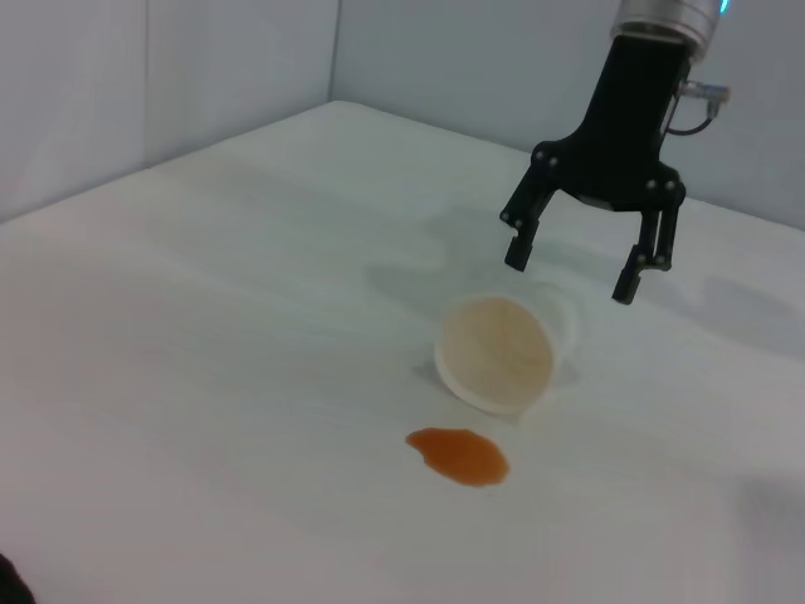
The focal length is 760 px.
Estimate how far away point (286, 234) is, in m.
0.594
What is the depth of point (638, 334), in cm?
56.1
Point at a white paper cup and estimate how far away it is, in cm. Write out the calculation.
Pixel: (507, 340)
Edge pixels: (466, 402), (541, 283)
Span in the image = sqrt((541 - 466)**2 + (402 - 283)**2) = 141 px
Physical span ~ 8.3 cm
Distance from the camera = focal length * physical span / span in the image = 760 * 8.3 / 141 = 44.7 cm
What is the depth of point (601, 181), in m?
0.454
